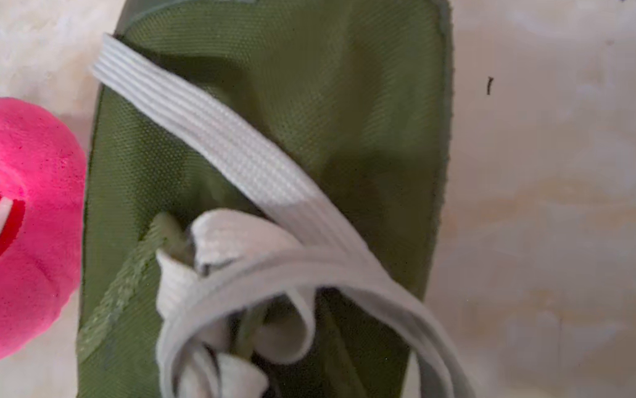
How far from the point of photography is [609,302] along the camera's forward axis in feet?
0.496

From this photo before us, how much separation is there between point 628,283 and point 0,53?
1.296 ft

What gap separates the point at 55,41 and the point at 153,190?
24.3cm

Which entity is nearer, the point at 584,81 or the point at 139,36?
the point at 139,36

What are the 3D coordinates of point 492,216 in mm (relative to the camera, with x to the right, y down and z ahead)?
(58, 5, 164)

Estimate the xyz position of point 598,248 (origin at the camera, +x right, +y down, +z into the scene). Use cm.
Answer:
(8.4, 1.3, 15.4)

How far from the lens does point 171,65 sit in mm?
110

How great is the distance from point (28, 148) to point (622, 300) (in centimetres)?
23.2

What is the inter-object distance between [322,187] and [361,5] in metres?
0.046

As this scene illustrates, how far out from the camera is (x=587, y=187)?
0.159 metres

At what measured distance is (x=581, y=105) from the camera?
6.45 inches

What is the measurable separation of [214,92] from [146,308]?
0.183 ft

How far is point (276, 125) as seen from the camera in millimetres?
104

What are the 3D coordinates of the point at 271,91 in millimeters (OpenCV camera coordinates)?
(-13, -26, 106)

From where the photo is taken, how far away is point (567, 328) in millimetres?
153

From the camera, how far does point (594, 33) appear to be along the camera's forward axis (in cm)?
16.7

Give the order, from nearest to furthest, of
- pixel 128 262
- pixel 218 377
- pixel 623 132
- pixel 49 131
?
pixel 218 377
pixel 128 262
pixel 623 132
pixel 49 131

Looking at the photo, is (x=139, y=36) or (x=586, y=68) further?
(x=586, y=68)

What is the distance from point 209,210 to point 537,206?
0.375 ft

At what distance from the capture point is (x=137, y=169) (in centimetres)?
10.8

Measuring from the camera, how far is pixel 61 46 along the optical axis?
0.860ft

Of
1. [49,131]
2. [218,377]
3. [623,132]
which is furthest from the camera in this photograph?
[49,131]

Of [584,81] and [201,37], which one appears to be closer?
[201,37]
